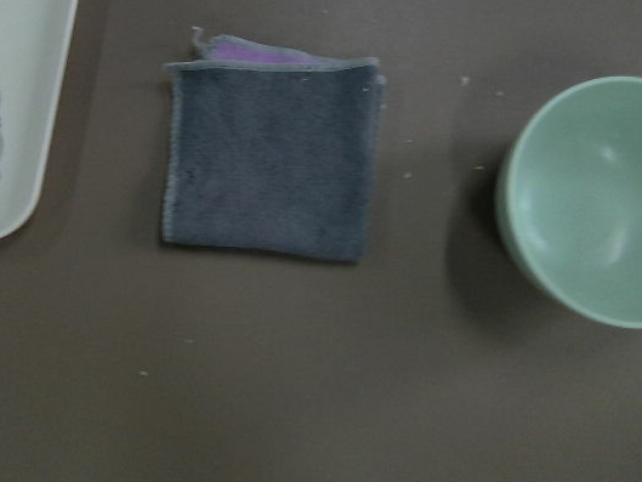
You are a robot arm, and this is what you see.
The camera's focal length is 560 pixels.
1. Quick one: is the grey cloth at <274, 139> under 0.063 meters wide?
No.
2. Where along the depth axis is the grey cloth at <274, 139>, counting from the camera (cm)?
34.4
